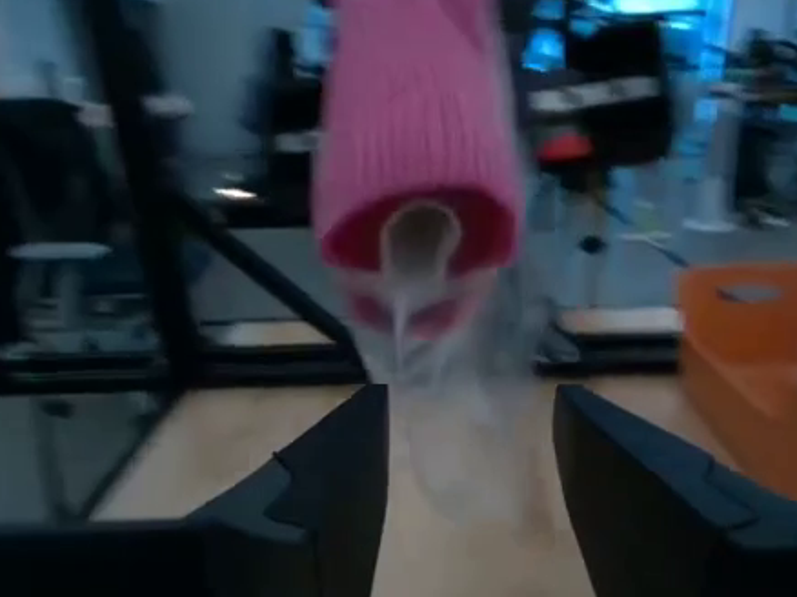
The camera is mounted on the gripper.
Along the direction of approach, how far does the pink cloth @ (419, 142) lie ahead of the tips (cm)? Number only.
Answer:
1.5
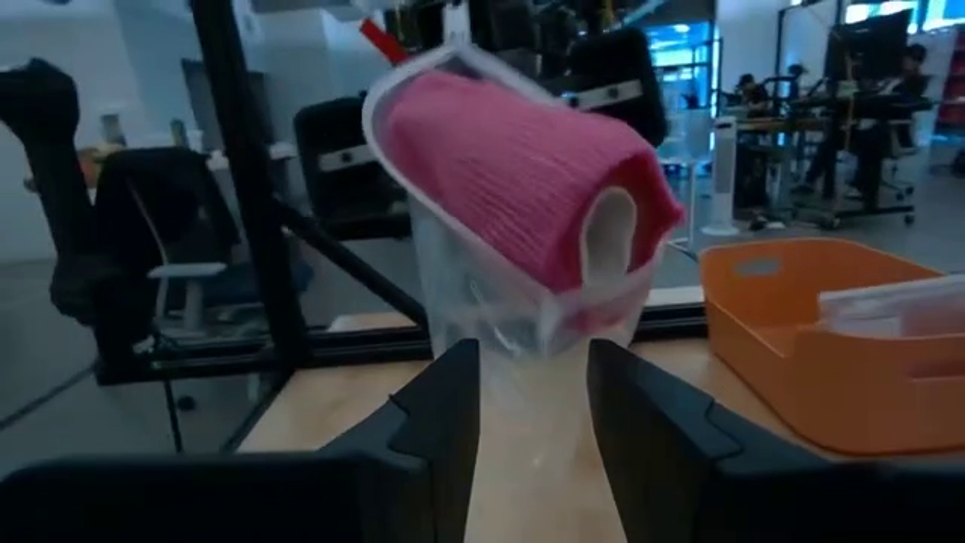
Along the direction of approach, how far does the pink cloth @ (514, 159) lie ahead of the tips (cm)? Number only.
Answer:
2.3
